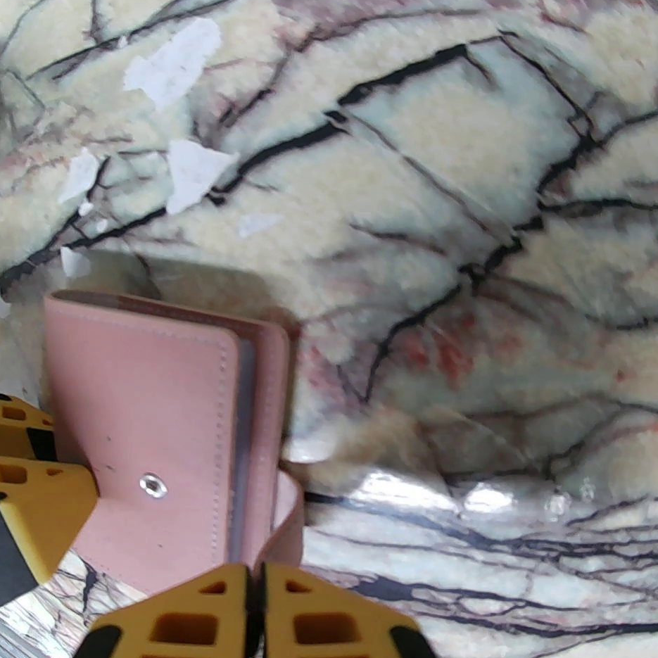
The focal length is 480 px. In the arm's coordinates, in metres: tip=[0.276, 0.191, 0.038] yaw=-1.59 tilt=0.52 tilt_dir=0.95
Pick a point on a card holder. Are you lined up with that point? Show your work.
Card holder: at (167, 397)
Where the gripper would land: (337, 454)
Error right in the picture: about -0.043 m
Error up in the picture: about 0.017 m
Picture right, in the arm's axes = (cos(yaw), sin(yaw)) = (cos(-1.59), sin(-1.59)) = (-0.019, -1.000)
Picture up, in the arm's axes = (-sin(yaw), cos(yaw)) = (1.000, -0.019)
Move = error right * picture right + error up * picture up = -0.043 * (-0.019, -1.000) + 0.017 * (1.000, -0.019) = (0.018, 0.043) m
Goal = tip + move = (0.276, 0.191) + (0.018, 0.043) = (0.294, 0.234) m
Length of the move = sqrt(0.018^2 + 0.043^2) = 0.047 m
Lined up (within 0.02 m)? 0.047 >= 0.02, so no
